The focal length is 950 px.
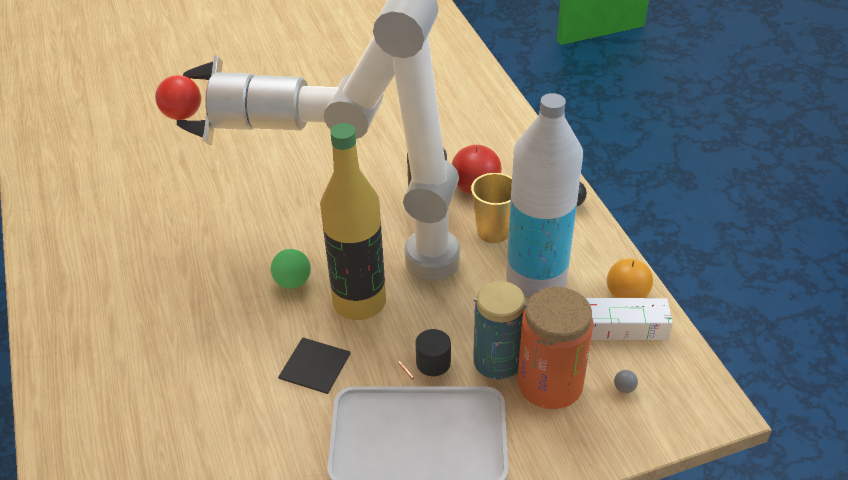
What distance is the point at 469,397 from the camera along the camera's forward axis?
122.1cm

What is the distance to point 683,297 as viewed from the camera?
2.49m

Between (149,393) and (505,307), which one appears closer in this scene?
(505,307)

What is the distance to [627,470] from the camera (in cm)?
114.3

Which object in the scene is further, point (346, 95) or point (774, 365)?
point (774, 365)

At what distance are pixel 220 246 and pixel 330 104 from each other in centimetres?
32.7

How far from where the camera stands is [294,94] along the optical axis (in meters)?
1.25

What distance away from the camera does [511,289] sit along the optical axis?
1.18m

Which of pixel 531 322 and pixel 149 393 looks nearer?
pixel 531 322

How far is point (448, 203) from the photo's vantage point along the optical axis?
1274 mm

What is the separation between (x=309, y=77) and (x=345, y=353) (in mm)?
658

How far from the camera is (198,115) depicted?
1.67 metres

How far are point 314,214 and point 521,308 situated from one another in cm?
44.5

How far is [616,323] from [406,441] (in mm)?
322

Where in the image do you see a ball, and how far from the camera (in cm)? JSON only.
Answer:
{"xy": [290, 268], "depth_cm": 132.7}

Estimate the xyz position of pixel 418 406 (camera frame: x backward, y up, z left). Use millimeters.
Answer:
(-1212, -212, 7)

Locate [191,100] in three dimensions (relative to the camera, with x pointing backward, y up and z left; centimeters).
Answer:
(-128.2, 18.8, 31.3)

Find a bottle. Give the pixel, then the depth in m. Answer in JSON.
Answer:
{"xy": [352, 233], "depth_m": 1.205}

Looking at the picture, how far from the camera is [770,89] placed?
10.319ft
